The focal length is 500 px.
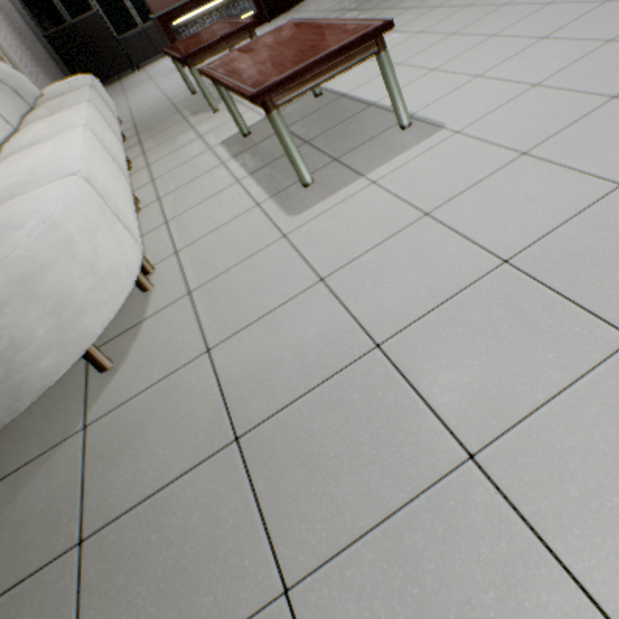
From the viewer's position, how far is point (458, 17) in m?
3.95

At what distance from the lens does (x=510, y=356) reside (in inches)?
49.8

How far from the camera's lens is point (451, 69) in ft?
10.2

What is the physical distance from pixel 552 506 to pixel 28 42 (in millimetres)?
10461

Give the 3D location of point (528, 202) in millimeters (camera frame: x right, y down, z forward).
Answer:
(802, -389, 1717)

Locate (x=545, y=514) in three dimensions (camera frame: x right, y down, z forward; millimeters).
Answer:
(477, 412, 950)

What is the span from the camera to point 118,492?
1.58 m

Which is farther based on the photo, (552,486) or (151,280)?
(151,280)

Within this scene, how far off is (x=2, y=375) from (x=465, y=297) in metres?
1.54

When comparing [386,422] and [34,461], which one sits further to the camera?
[34,461]

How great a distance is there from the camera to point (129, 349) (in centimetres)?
220

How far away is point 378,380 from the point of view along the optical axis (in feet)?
4.67

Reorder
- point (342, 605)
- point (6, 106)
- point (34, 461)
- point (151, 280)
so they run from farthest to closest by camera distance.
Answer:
1. point (6, 106)
2. point (151, 280)
3. point (34, 461)
4. point (342, 605)

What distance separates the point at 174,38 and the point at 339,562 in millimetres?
8696

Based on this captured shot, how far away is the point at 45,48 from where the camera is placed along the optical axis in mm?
10493

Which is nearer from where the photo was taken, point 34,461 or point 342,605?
point 342,605

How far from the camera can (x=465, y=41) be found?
341 centimetres

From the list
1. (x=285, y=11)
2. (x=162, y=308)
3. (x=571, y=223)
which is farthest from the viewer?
(x=285, y=11)

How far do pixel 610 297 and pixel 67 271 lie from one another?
1822mm

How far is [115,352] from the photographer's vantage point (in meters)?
2.23

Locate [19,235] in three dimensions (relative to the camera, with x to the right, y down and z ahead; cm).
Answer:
(-98, -26, 187)

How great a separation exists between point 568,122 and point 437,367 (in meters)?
1.39

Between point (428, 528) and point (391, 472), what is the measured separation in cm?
17
